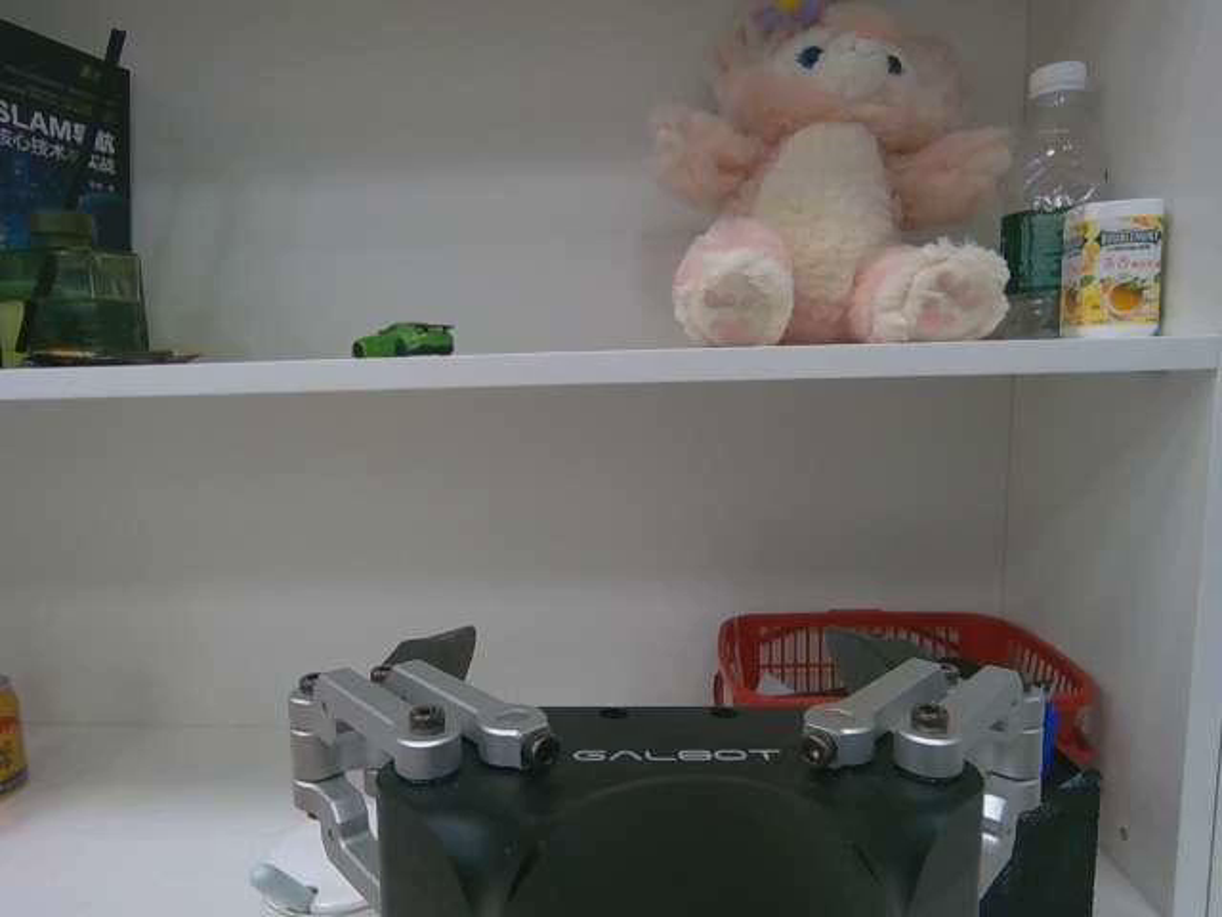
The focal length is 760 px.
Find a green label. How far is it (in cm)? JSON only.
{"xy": [1033, 237], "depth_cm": 48.8}
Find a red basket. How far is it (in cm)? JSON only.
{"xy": [778, 644], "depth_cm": 66.5}
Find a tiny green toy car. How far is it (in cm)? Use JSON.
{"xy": [405, 339], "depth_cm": 48.7}
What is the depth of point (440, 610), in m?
0.692
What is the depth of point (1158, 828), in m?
0.450
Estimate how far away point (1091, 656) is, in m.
0.518
